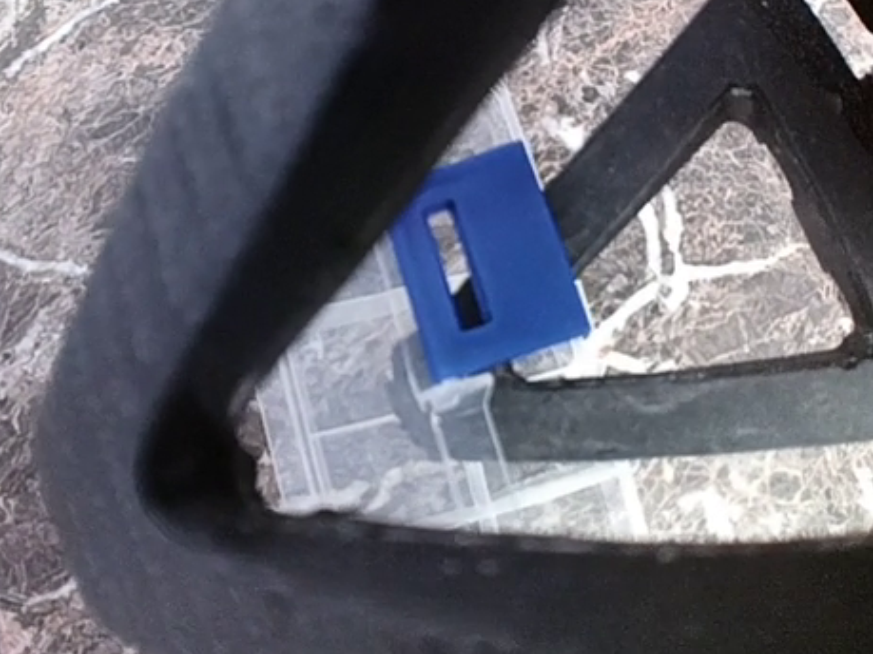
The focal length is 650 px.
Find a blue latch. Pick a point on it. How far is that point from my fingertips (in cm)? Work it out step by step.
Where the fingertips would meet: at (423, 585), depth ≈ 9.2 cm
Blue latch: at (482, 208), depth ≈ 8.1 cm
Ahead = object depth - fingertip depth = 8.1 - 9.2 = -1.1 cm
Right of the fingertips ≈ 0.7 cm
Down from the fingertips ≈ -5.8 cm
Distance = √(ahead² + right² + down²) = √((-1.1)² + 0.7² + (-5.8)²) = 5.9 cm
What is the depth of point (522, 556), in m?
0.03
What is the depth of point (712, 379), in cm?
7.1
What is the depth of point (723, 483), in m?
0.15
